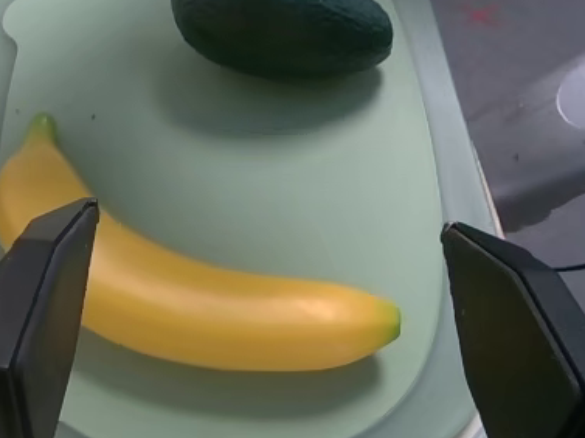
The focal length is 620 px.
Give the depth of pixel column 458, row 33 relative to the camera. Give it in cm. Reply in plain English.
Relative to the camera, pixel column 458, row 33 sits at a depth of 116.6 centimeters.

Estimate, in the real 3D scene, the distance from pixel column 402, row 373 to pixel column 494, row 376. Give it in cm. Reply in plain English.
The distance from pixel column 402, row 373 to pixel column 494, row 376 is 11.2 centimeters.

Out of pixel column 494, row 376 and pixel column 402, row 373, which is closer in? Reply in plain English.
Pixel column 494, row 376 and pixel column 402, row 373 differ in depth, and the closer of them is pixel column 494, row 376.

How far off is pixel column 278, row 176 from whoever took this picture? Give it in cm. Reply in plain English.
In camera coordinates, pixel column 278, row 176 has a depth of 25.1 centimeters.

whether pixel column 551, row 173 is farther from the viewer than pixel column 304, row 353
Yes.

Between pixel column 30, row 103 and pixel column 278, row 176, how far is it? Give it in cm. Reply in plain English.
The Euclidean distance from pixel column 278, row 176 to pixel column 30, row 103 measures 11.5 centimeters.

